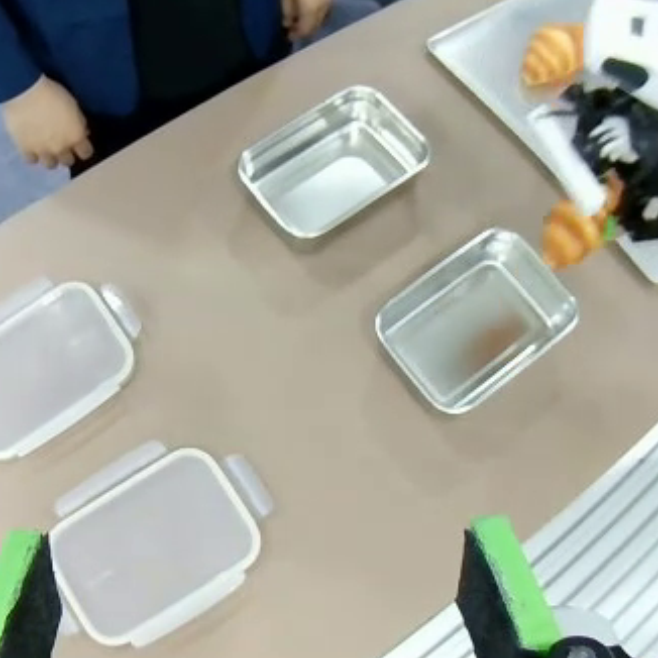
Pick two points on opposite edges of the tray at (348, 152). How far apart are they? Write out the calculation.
Actual size ≈ 18.4 cm
Edges: (263, 209), (401, 115)
Size in pixels = sqrt((401 - 263)^2 + (209 - 115)^2) = 167 px
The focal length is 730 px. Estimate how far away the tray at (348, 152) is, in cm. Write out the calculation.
Depth = focal length * actual size / size in pixels = 730 * 18.4 / 167 = 80.4 cm
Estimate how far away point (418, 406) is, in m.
0.702
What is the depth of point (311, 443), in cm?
69.5
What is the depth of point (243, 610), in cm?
64.5
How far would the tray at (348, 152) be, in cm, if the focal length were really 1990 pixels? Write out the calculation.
Depth = focal length * actual size / size in pixels = 1990 * 18.4 / 167 = 219.3 cm
